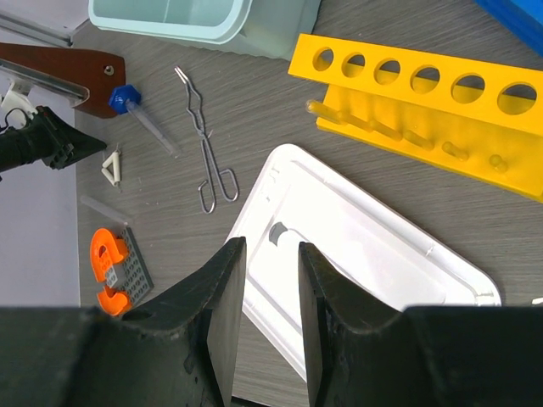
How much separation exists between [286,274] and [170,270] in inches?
9.20

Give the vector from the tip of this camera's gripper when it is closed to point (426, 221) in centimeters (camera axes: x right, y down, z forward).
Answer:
(15.3, 0.1, 20.8)

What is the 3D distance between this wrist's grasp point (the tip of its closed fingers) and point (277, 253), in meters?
0.317

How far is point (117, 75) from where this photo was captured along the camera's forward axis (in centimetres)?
68.1

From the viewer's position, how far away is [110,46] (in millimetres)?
733

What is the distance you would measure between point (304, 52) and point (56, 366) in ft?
1.154

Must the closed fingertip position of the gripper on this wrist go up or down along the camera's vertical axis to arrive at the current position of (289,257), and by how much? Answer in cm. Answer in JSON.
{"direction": "down", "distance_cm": 4.9}

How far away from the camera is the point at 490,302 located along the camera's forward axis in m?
0.312

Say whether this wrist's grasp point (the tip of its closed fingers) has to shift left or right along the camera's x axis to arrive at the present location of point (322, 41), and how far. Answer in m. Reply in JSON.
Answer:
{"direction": "right", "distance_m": 0.047}

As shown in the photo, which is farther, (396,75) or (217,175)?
(217,175)

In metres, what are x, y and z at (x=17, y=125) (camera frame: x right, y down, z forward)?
(-0.433, -0.132, 0.626)

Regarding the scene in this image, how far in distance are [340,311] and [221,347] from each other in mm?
32

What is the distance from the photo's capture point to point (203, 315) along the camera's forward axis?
7.3cm

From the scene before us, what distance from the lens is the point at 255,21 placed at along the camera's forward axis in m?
0.340

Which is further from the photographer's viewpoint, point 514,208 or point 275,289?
point 275,289

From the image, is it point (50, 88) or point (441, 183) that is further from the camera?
point (50, 88)

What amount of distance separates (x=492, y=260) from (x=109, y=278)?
1.970 ft

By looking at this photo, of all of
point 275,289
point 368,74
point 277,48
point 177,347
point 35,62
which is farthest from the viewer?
point 35,62

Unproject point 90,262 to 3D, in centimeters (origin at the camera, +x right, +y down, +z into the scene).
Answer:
(-37.7, 12.3, 76.5)

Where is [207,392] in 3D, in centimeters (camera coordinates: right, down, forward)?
(-1.3, 3.8, 7.3)

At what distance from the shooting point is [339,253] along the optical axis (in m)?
0.411

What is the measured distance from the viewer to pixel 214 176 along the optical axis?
21.38 inches

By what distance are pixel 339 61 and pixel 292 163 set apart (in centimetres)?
15.3

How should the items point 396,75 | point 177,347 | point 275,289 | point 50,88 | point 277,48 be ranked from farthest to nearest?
point 50,88 → point 275,289 → point 277,48 → point 396,75 → point 177,347

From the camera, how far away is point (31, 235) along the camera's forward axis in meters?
0.792

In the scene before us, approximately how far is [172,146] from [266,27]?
0.299m

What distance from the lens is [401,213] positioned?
37.3 centimetres
